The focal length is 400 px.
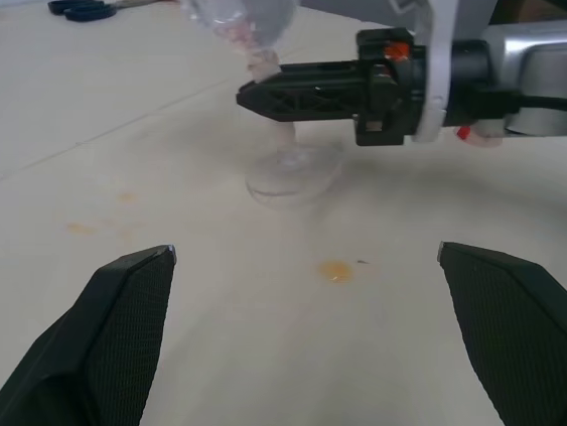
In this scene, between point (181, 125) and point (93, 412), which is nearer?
point (93, 412)

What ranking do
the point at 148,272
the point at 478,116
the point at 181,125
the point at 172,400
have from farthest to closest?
the point at 181,125 > the point at 478,116 > the point at 172,400 > the point at 148,272

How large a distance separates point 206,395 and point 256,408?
0.020 meters

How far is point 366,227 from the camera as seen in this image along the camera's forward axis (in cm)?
24.3

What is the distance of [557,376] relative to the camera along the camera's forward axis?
6.2cm

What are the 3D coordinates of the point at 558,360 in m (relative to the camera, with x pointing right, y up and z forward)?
(0.044, -0.024, 0.062)

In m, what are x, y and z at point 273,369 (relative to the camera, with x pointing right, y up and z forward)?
(-0.004, -0.068, 0.169)

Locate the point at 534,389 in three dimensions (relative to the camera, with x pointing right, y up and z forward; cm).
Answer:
(4.3, -3.1, 6.7)

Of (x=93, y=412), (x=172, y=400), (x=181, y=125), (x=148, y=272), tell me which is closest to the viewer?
(x=93, y=412)

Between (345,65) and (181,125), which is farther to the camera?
(181,125)

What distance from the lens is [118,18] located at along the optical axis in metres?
0.576

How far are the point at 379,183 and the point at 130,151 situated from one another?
0.600 ft

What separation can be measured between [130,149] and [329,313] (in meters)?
0.195

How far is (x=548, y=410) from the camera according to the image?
0.209 ft

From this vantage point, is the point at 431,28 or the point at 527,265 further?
the point at 431,28

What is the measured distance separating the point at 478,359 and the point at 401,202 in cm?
18.6

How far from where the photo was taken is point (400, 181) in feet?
0.923

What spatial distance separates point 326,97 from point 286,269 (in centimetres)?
9.8

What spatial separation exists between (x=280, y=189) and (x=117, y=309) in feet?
0.669

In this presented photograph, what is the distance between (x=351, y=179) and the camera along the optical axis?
0.280 m

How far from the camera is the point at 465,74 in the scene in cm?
21.1

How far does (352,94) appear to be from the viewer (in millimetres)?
219

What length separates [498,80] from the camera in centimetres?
21.2
